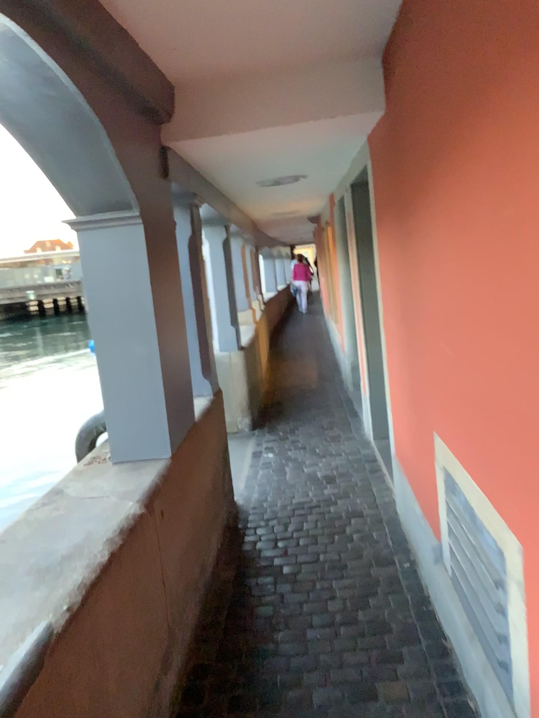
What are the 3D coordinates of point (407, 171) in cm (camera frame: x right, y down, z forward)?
(47, -62, 206)

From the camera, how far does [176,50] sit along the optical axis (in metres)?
2.15

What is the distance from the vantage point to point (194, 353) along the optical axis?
3.39m

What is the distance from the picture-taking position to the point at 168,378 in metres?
2.41

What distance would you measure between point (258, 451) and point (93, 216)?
289 centimetres

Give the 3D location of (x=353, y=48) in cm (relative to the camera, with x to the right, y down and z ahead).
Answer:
(33, -118, 235)

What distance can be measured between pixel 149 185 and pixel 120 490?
1189 mm

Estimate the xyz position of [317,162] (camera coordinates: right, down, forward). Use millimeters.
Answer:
(317, -1219, 3889)

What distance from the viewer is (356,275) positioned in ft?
15.0

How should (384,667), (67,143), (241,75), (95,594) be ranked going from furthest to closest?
1. (241,75)
2. (384,667)
3. (67,143)
4. (95,594)

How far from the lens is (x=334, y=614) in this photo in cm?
244

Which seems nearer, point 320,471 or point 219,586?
point 219,586

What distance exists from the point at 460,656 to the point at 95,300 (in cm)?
177

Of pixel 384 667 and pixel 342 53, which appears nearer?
pixel 384 667

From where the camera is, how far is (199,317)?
136 inches

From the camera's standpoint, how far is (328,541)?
309 cm

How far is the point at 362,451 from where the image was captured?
4.42 metres

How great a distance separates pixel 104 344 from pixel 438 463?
4.37 feet

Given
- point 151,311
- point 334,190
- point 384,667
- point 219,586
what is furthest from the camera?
point 334,190

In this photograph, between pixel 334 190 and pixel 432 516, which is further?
pixel 334 190

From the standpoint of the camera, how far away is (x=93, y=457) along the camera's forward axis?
96.3 inches

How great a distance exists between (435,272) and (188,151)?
1.41 metres

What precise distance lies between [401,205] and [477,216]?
894mm
